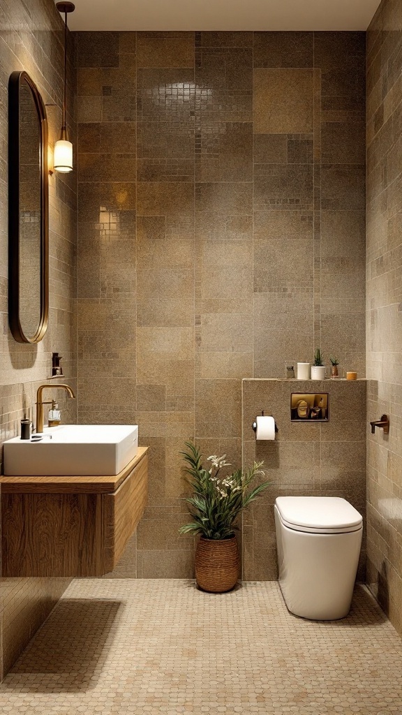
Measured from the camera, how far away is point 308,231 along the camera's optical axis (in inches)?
123

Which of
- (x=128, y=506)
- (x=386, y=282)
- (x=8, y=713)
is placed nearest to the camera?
(x=8, y=713)

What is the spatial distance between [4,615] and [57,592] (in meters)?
0.72

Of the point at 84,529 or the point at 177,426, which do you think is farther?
the point at 177,426

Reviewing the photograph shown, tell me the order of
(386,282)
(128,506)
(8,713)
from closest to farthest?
(8,713)
(128,506)
(386,282)

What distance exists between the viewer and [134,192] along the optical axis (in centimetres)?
313

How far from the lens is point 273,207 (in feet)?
10.2

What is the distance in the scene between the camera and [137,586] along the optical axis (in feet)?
9.91

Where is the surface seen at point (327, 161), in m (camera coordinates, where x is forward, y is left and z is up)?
(3.12, -0.69, 1.07)

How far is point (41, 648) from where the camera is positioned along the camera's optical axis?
2.36 metres

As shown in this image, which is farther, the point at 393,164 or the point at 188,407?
the point at 188,407

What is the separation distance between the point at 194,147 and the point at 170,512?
2.00 metres

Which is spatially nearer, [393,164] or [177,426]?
[393,164]

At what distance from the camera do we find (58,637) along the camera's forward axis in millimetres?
2461

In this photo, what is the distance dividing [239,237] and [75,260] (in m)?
0.91

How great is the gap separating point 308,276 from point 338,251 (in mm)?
214

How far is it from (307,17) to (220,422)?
2.18 m

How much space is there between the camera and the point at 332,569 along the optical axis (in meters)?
2.49

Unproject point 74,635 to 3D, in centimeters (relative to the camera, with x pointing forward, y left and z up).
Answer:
(248, 55, -121)

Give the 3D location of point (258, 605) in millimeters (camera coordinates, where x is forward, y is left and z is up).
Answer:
(2768, -279, -1204)

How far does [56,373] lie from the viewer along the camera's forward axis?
253cm

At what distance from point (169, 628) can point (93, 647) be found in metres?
0.35

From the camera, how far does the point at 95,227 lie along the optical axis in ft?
10.3
